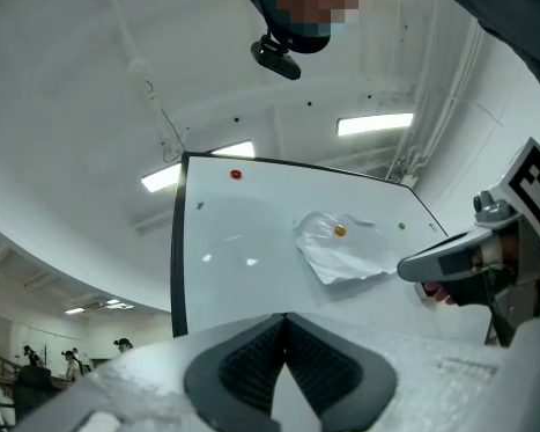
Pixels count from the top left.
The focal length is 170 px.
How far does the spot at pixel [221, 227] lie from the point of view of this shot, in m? 0.34 metres.
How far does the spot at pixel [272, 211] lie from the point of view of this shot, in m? 0.41 metres.
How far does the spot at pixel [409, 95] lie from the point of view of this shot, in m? 2.27 metres.
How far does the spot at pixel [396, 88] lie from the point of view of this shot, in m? 2.19 metres.
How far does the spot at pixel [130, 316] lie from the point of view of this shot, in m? 3.20 metres.
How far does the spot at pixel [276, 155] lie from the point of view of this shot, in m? 2.79 metres.
